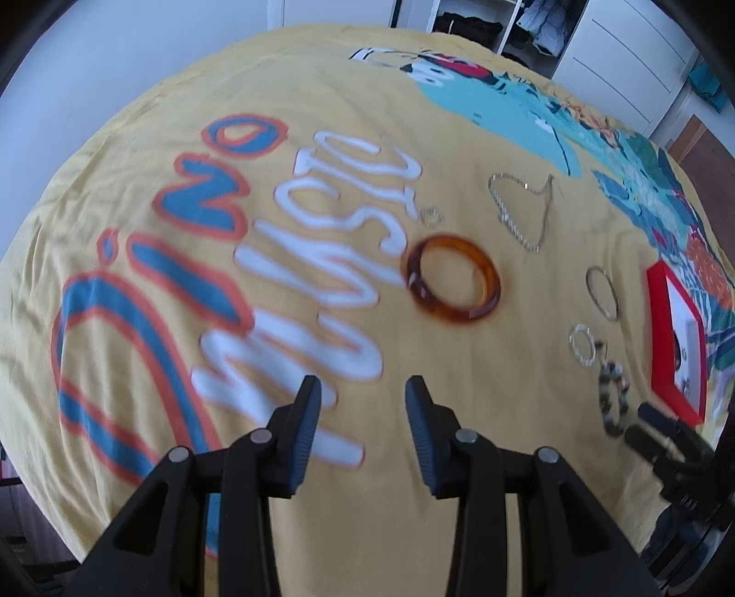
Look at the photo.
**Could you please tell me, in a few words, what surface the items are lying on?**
A yellowish printed cloth

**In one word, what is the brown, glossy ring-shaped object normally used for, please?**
Adornment

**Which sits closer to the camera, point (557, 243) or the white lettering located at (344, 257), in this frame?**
the white lettering located at (344, 257)

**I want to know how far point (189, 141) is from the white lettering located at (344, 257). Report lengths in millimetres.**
around 244mm

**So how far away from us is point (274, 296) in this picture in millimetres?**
around 165mm

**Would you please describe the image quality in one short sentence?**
The image is somewhat soft and grainy, with dark corners.

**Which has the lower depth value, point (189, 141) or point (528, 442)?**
point (528, 442)

